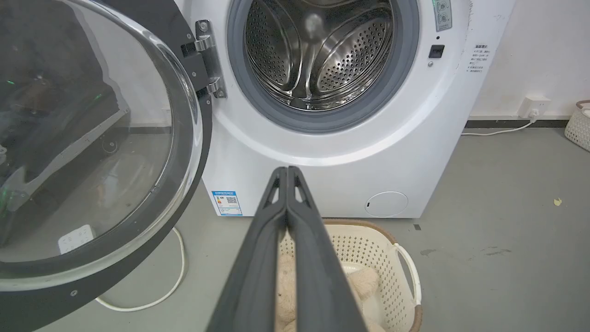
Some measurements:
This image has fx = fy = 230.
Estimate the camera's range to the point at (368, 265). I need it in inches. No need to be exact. 21 in
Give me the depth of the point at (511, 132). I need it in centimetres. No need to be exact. 100 cm
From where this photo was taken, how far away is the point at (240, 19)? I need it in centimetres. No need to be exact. 38 cm
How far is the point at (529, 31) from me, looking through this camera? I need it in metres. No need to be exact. 0.78 m
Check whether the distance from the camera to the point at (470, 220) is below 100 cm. yep
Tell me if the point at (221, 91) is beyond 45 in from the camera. nope
